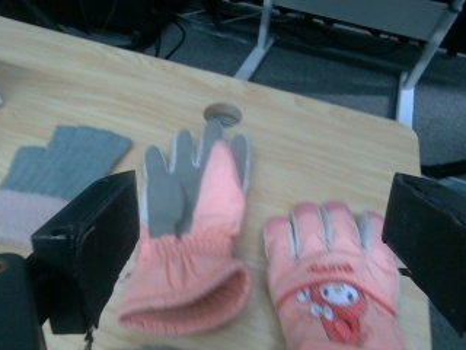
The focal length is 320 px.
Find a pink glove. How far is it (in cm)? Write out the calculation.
Pixel: (334, 274)
Opposite edges: (270, 282), (397, 272)
Apparent span = sqrt((397 - 270)^2 + (282 - 272)^2) = 127 px
Actual span: about 9.7 cm
Depth = focal length * actual span / apparent span = 320 * 9.7 / 127 = 24.4 cm
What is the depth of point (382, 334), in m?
0.21
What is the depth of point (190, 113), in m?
0.41
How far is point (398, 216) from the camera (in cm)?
8.7
